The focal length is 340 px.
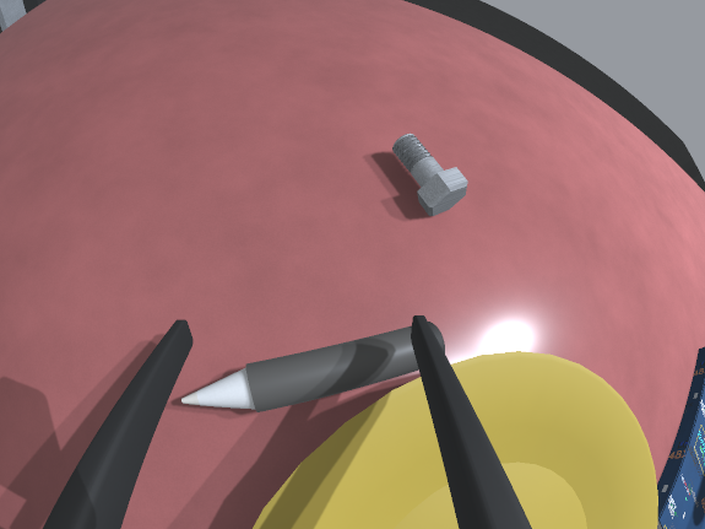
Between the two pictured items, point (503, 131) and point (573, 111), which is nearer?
point (503, 131)

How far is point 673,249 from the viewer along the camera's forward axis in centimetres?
24.6

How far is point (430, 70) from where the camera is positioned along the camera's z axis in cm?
25.6

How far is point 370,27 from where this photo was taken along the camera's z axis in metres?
0.276

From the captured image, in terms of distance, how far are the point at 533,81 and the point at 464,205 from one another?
255 mm

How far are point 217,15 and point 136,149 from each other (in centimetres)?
19.1

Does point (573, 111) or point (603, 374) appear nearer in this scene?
point (603, 374)

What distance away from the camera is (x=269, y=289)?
14.2 centimetres

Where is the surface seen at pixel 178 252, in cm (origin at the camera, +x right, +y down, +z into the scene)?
(-7.9, -0.6, 14.0)

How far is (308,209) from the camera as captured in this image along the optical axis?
164mm

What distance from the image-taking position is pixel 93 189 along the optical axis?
14.4cm

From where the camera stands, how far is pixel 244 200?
0.159m

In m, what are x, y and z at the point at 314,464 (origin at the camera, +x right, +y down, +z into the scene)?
(-0.012, 0.063, 0.095)

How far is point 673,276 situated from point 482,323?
0.259 m

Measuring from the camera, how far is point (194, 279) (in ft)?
0.448

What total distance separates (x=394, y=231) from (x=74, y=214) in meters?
0.171
